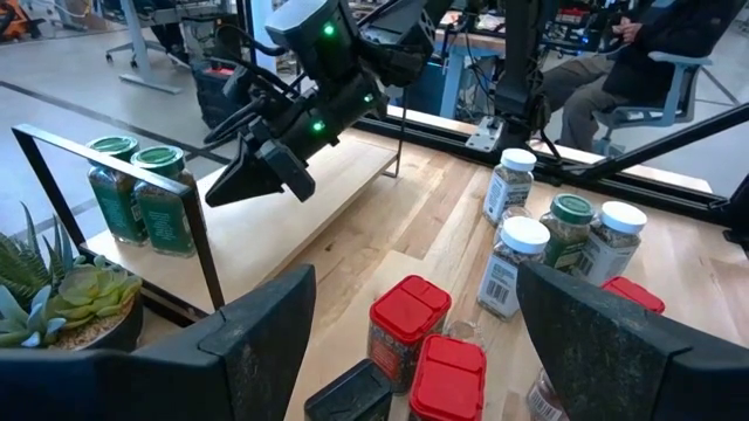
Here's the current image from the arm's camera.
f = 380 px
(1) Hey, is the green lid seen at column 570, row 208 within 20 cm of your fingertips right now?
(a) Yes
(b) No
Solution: b
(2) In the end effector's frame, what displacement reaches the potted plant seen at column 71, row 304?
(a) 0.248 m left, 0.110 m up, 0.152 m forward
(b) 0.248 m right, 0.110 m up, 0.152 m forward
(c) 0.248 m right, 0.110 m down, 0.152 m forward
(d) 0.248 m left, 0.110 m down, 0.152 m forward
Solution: d
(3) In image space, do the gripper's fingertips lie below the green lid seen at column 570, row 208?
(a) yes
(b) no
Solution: a
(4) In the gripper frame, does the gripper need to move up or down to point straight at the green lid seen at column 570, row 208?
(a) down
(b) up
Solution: a
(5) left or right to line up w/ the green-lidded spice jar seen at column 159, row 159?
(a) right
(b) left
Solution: b
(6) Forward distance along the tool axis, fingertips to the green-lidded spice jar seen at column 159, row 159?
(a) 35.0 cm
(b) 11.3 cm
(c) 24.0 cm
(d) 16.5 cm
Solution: c
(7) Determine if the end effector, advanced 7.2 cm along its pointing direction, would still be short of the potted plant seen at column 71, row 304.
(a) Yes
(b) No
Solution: a
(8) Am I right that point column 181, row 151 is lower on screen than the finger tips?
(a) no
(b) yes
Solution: a
